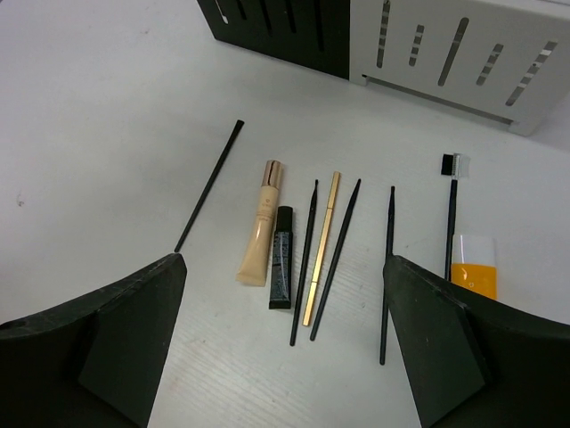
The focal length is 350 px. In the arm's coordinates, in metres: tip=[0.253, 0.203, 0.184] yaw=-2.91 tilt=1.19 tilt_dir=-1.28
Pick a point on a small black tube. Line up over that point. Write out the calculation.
Small black tube: pixel (281, 259)
Where the gripper would land: (319, 300)
Offset right in the image ≈ -0.031 m
Offset up in the image ≈ 0.037 m
Image right, in the arm's axes = (cos(yaw), sin(yaw)) = (cos(-2.91), sin(-2.91)) = (-0.973, -0.230)
Image up, in the arm's axes = (-sin(yaw), cos(yaw)) = (0.230, -0.973)
Move = offset right * image right + offset up * image up = -0.031 * (-0.973, -0.230) + 0.037 * (0.230, -0.973) = (0.039, -0.029) m
New position = tip + move = (0.253, 0.203) + (0.039, -0.029) = (0.292, 0.174) m
Length of the move = sqrt(0.039^2 + (-0.029)^2) = 0.049 m
Lined up before the move (within 0.02 m)? 0.049 >= 0.02, so no
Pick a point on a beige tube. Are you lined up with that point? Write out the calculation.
Beige tube: pixel (252, 274)
Where the gripper would land: (319, 300)
Offset right in the image ≈ -0.062 m
Offset up in the image ≈ 0.025 m
Image right, in the arm's axes = (cos(yaw), sin(yaw)) = (cos(-2.91), sin(-2.91)) = (-0.973, -0.230)
Image up, in the arm's axes = (-sin(yaw), cos(yaw)) = (0.230, -0.973)
Move = offset right * image right + offset up * image up = -0.062 * (-0.973, -0.230) + 0.025 * (0.230, -0.973) = (0.066, -0.010) m
New position = tip + move = (0.253, 0.203) + (0.066, -0.010) = (0.319, 0.193) m
Length of the move = sqrt(0.066^2 + (-0.010)^2) = 0.067 m
Lined up (within 0.02 m)? 0.067 >= 0.02, so no
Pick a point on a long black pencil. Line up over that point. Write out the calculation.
Long black pencil: pixel (313, 200)
Where the gripper would land: (319, 300)
Offset right in the image ≈ -0.002 m
Offset up in the image ≈ 0.098 m
Image right, in the arm's axes = (cos(yaw), sin(yaw)) = (cos(-2.91), sin(-2.91)) = (-0.973, -0.230)
Image up, in the arm's axes = (-sin(yaw), cos(yaw)) = (0.230, -0.973)
Move = offset right * image right + offset up * image up = -0.002 * (-0.973, -0.230) + 0.098 * (0.230, -0.973) = (0.024, -0.095) m
New position = tip + move = (0.253, 0.203) + (0.024, -0.095) = (0.277, 0.108) m
Length of the move = sqrt(0.024^2 + (-0.095)^2) = 0.098 m
Lined up before the move (within 0.02 m)? 0.098 >= 0.02, so no
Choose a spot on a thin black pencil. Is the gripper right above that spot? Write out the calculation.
Thin black pencil: pixel (240, 122)
Where the gripper would land: (319, 300)
Offset right in the image ≈ -0.081 m
Offset up in the image ≈ 0.198 m
Image right, in the arm's axes = (cos(yaw), sin(yaw)) = (cos(-2.91), sin(-2.91)) = (-0.973, -0.230)
Image up, in the arm's axes = (-sin(yaw), cos(yaw)) = (0.230, -0.973)
Move = offset right * image right + offset up * image up = -0.081 * (-0.973, -0.230) + 0.198 * (0.230, -0.973) = (0.124, -0.174) m
New position = tip + move = (0.253, 0.203) + (0.124, -0.174) = (0.377, 0.029) m
Length of the move = sqrt(0.124^2 + (-0.174)^2) = 0.214 m
Lined up (within 0.02 m)? 0.214 >= 0.02, so no
